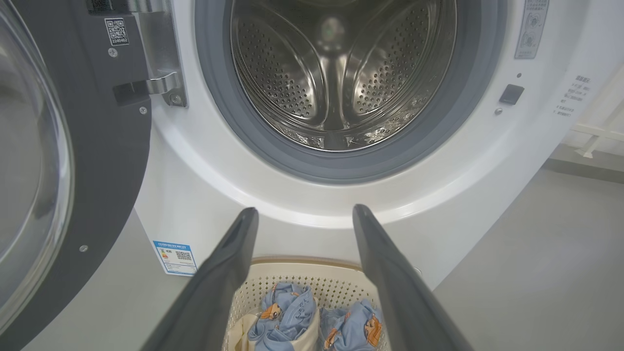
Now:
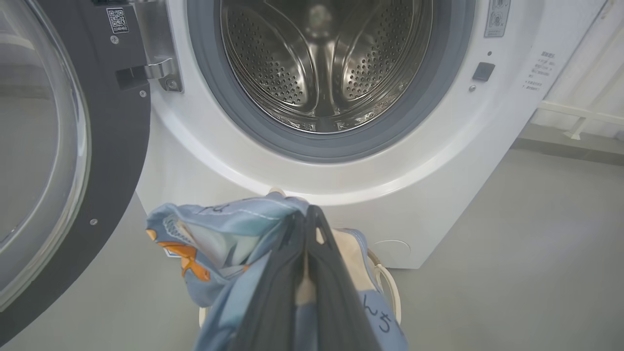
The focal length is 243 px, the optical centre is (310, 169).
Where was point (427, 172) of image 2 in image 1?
[445, 198]
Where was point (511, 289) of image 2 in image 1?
[526, 319]
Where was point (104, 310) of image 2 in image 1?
[96, 330]
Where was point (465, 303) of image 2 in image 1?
[478, 334]
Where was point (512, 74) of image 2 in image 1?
[543, 98]
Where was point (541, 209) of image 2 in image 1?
[555, 231]
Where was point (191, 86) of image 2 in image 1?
[196, 99]
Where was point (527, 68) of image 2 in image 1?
[559, 92]
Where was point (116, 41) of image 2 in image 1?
[114, 54]
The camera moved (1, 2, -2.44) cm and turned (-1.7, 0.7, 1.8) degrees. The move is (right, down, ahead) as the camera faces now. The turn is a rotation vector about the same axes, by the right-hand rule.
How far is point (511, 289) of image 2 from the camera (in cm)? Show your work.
Same point in image 1: (526, 319)
Lens distortion: too large to triangulate
Depth by eye ~ 56.5 cm
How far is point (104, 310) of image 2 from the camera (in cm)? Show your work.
Same point in image 1: (96, 330)
Lens distortion: too large to triangulate
Depth by eye ~ 42.7 cm
